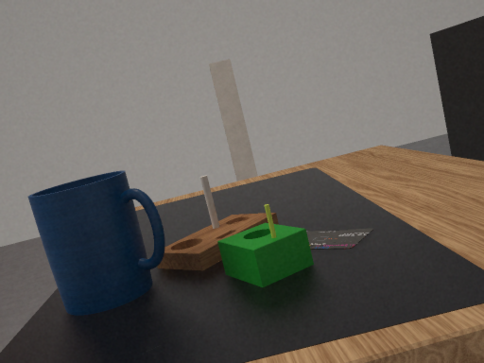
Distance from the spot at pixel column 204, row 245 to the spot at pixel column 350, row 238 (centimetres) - 14.5 cm
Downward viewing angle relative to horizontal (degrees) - 8°
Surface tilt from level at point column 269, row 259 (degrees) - 90°
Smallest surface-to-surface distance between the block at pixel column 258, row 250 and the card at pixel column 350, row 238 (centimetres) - 1.2 cm
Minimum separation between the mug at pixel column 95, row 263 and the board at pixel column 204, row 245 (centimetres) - 2.4 cm
